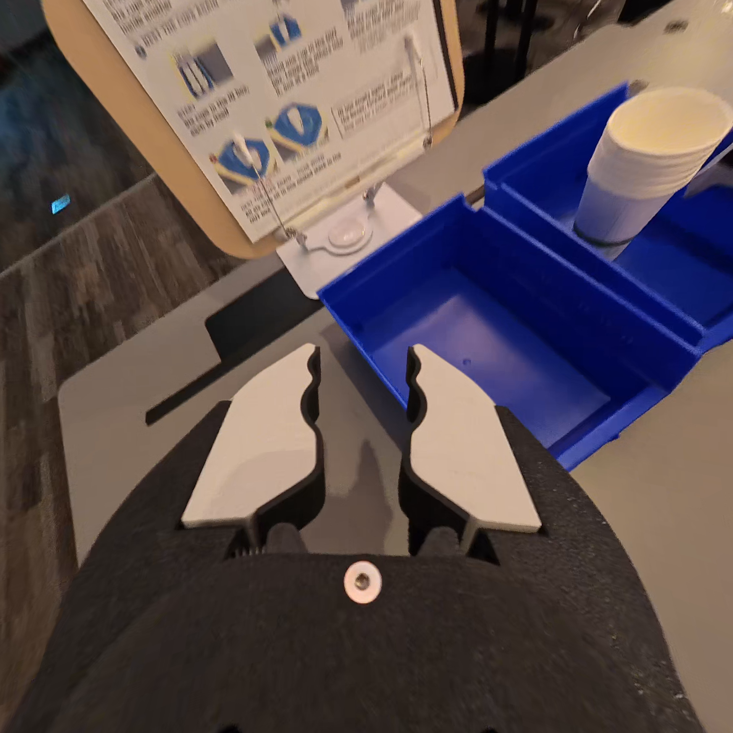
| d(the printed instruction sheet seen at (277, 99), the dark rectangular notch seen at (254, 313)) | 28.1 cm. |
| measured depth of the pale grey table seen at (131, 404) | 47.2 cm. |
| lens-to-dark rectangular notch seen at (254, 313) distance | 49.4 cm. |
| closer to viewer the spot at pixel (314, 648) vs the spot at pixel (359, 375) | The spot at pixel (314, 648). |
